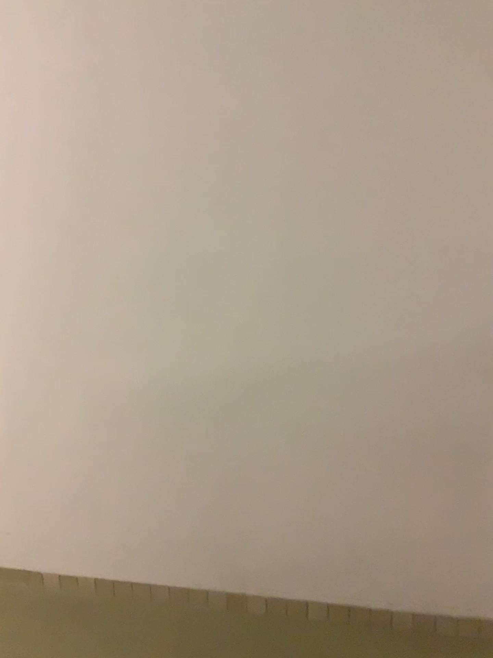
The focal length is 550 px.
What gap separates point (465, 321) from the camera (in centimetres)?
168

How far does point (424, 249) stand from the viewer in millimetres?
1664

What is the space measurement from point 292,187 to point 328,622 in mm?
1518

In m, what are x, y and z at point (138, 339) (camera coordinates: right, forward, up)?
(-0.37, 1.90, -0.06)

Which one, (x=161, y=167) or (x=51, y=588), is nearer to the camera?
(x=161, y=167)

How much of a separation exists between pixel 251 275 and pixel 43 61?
954mm

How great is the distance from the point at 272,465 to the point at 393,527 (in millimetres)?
462

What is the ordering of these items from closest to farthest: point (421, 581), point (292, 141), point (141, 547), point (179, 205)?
point (292, 141) → point (179, 205) → point (421, 581) → point (141, 547)

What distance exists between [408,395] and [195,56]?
49.2 inches

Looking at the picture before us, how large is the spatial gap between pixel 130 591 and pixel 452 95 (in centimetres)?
204

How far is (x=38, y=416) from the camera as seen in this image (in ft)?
6.72

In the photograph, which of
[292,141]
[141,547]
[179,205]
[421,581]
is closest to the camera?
[292,141]

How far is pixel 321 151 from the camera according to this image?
1.66 metres

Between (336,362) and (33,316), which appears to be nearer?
(336,362)

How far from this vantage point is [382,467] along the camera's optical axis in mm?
1846

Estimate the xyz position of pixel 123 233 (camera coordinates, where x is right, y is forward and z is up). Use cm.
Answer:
(-41, 183, 29)

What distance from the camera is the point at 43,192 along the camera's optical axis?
72.9 inches

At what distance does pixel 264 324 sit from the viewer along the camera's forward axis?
1.81 metres

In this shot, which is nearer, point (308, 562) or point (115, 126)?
point (115, 126)

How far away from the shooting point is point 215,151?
172 cm

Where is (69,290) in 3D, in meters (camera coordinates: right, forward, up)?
(-0.61, 1.91, 0.11)

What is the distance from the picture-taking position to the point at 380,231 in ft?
5.51

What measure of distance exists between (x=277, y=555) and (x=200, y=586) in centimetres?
34
